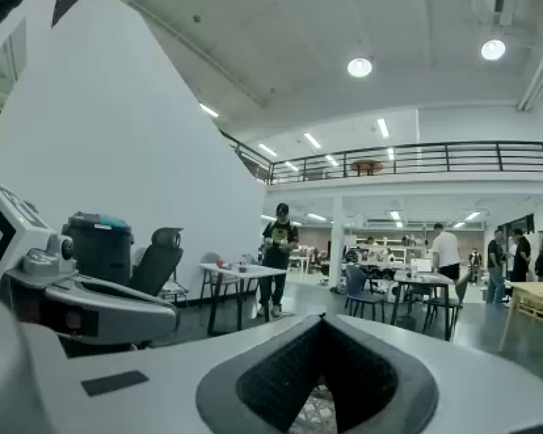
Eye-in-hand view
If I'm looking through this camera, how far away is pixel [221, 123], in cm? Depth: 760.9 cm.
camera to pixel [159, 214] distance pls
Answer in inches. It's 92.4 in away.
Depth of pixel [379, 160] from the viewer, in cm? I'd estimate 434.4 cm.
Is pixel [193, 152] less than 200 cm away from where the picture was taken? No.
